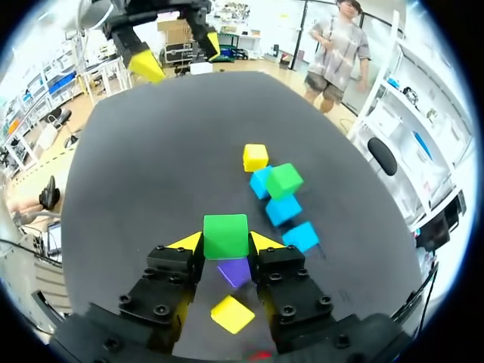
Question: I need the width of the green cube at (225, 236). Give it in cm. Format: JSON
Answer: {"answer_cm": 2.8}

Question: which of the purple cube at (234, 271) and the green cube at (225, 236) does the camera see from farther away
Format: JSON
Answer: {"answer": "purple cube"}

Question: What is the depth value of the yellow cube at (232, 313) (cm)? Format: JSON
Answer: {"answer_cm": 10.7}

